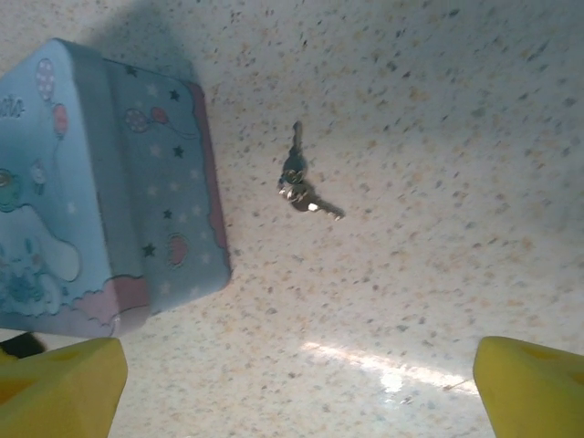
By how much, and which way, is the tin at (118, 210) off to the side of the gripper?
0.076 metres left, more or less.
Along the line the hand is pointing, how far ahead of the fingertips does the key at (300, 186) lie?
Still 0.100 metres.
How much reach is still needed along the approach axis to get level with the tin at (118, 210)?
0.068 metres more.
